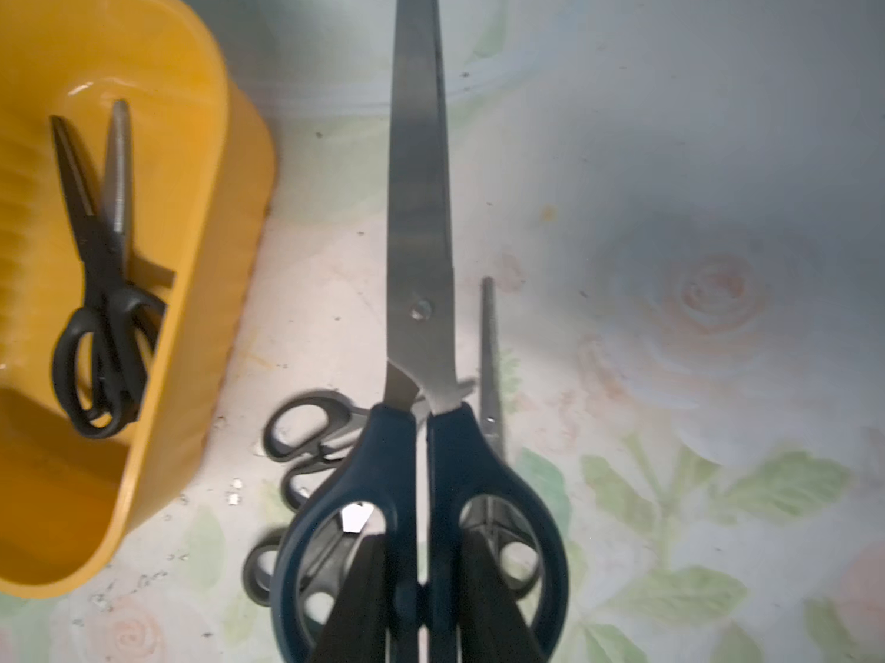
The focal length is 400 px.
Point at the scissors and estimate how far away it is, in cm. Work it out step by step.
Pixel: (119, 308)
Edges: (106, 144), (108, 436)
Size in the image = √((108 − 106)² + (436 − 144)²) = 292 px
Actual size ≈ 15.5 cm
Depth = focal length × actual size ÷ size in the image = 400 × 15.5 ÷ 292 = 21.2 cm
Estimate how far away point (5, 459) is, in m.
0.230
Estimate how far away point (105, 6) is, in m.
0.177
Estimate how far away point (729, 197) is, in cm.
19.5
